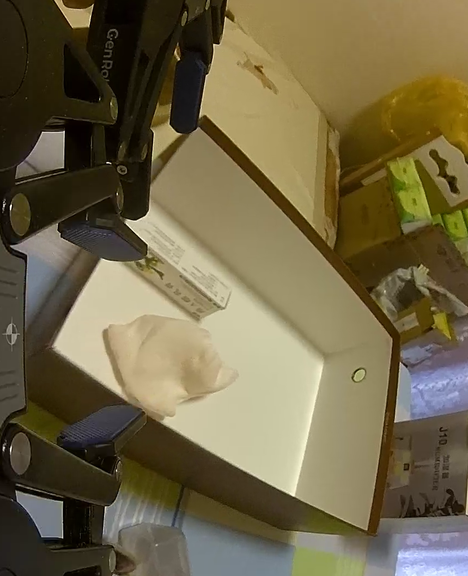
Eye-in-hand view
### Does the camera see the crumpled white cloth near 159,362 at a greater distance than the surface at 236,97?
No.

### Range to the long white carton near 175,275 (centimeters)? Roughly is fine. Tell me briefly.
About 36cm.

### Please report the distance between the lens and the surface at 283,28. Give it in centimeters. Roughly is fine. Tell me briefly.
The camera is 135cm from the surface at 283,28.

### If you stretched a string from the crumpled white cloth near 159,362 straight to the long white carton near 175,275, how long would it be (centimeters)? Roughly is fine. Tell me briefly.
It comes to 8cm.

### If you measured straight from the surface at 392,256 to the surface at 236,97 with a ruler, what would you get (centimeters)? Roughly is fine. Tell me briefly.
Roughly 68cm in a straight line.

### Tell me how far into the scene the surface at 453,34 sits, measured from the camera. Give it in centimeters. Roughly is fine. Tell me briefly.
113cm.

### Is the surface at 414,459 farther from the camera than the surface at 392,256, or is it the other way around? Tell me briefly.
It's the surface at 392,256.

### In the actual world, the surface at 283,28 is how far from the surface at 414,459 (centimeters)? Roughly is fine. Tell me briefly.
Close to 154cm.

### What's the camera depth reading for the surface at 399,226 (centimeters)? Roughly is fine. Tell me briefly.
110cm or so.

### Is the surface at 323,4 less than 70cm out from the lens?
No.

